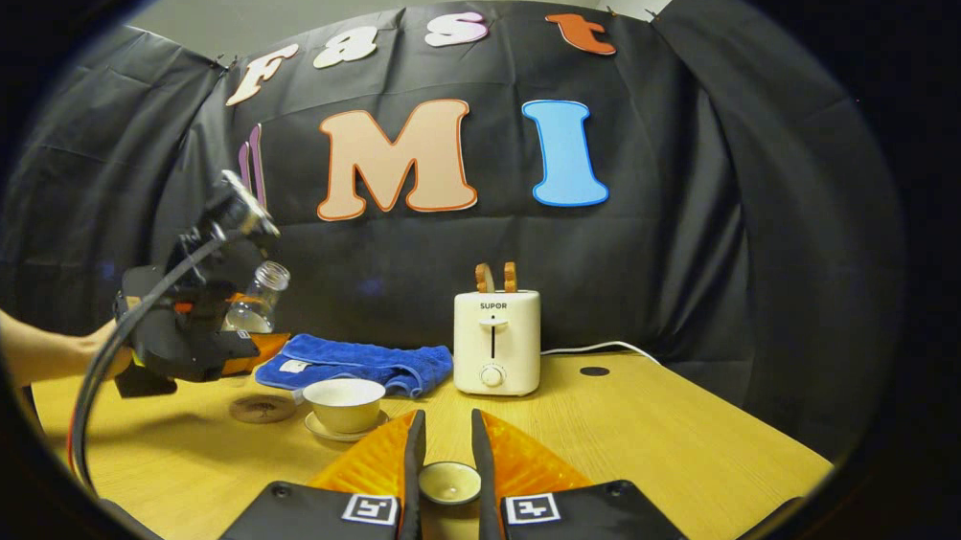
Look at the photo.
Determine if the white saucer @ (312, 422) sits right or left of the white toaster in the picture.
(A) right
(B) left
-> B
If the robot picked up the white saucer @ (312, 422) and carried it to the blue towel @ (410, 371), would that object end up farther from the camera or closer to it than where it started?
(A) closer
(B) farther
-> B
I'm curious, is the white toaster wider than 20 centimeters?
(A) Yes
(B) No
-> B
